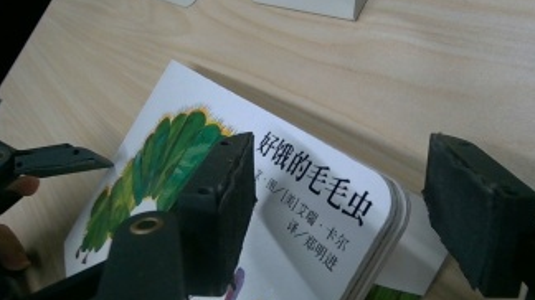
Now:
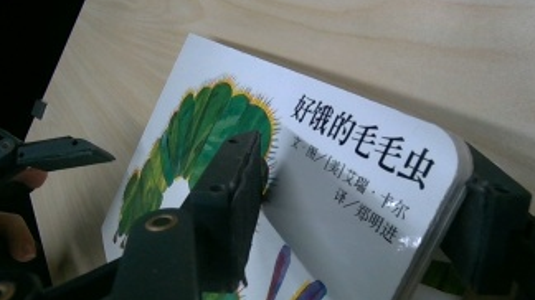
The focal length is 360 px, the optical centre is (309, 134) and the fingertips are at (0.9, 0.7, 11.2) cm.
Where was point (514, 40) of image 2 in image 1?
[473, 86]
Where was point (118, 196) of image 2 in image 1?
[85, 212]
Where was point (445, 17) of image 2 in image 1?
[418, 60]
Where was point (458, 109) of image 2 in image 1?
[420, 145]
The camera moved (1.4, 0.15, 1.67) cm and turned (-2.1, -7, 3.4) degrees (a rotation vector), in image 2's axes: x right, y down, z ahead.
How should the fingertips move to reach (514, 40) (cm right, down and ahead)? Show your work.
In image 1: (473, 86)
Lens distortion: small
Without the rotation = (473, 86) rotated by (2.1, 7, -3.4) degrees = (527, 57)
Parallax in y = 57 - 40 = 17 px
Pixels from centre = 57 - 134 = -77 px
Depth = (focal length * move down - pixels from centre * move ahead) / parallax = (360 * 0.15 - (-77) * 1.67) / 17 = (54 - (-128.59)) / 17 = 182.59 / 17 = 10.7 cm
Right of the camera = (x - centre x) * depth / focal length = (514 - 309) * 10.7 / 360 = 6.1 cm
Down from the camera = (y - centre y) * depth / focal length = (40 - 134) * 10.7 / 360 = -2.8 cm
Offset = (right, down, depth) - fingertips = (6.1, -2.8, 10.7) - (0.9, 0.7, 11.2) = (5.2, -3.5, -0.5) cm
Would the fingertips close on that exact spot? no
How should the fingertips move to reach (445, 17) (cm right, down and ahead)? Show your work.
In image 1: (418, 60)
Lens distortion: small
Without the rotation = (418, 60) rotated by (2.1, 7, -3.4) degrees = (464, 34)
Parallax in x = 464 - 445 = 19 px
Pixels from centre = 464 - 309 = 155 px
Depth = (focal length * move right - pixels from centre * move ahead) / parallax = (360 * 1.4 - 155 * 1.67) / 19 = (504 - 258.85) / 19 = 245.15 / 19 = 12.9 cm
Right of the camera = (x - centre x) * depth / focal length = (445 - 309) * 12.9 / 360 = 4.9 cm
Down from the camera = (y - centre y) * depth / focal length = (17 - 134) * 12.9 / 360 = -4.2 cm
Offset = (right, down, depth) - fingertips = (4.9, -4.2, 12.9) - (0.9, 0.7, 11.2) = (4.0, -4.9, 1.7) cm
Would the fingertips close on that exact spot? no
